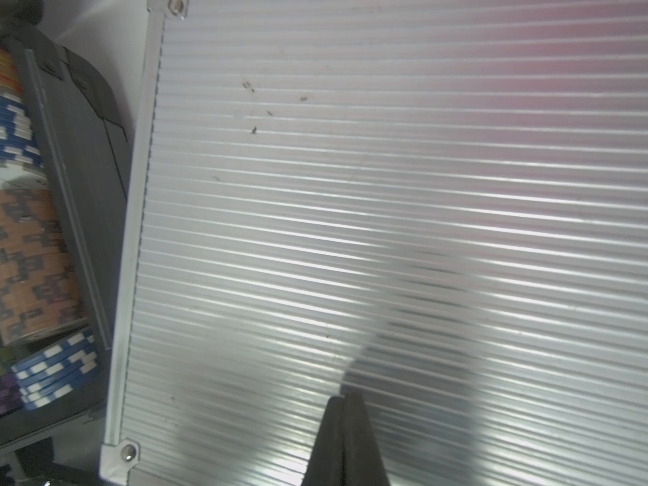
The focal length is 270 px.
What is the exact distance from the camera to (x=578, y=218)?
78 mm

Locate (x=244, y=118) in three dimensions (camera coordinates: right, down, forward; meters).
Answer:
(-0.029, -0.043, 0.100)

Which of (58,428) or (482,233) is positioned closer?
(482,233)

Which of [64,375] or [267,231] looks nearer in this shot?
[267,231]

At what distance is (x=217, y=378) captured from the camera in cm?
10.2

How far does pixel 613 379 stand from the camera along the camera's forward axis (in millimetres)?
77

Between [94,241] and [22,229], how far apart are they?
28mm

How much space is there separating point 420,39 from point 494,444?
11.7 centimetres

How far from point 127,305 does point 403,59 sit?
0.443 feet

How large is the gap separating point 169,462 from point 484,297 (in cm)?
13.2

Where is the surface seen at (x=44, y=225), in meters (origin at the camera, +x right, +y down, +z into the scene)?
(-0.137, -0.008, 0.130)

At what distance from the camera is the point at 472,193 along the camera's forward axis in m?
0.084

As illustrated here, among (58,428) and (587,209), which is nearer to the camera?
(587,209)

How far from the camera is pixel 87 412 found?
0.409 ft

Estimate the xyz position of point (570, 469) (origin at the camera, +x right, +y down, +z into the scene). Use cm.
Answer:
(7.0, 6.0, 7.8)

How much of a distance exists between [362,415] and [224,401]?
0.058m

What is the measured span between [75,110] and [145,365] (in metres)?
0.142

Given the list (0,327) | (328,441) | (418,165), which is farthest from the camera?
(0,327)

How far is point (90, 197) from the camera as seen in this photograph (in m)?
0.143

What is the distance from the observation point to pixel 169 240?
10.6cm

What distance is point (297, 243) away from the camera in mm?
95

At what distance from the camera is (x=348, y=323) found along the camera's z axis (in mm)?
92

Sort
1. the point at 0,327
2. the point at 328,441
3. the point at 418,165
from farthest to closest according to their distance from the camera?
the point at 0,327, the point at 418,165, the point at 328,441
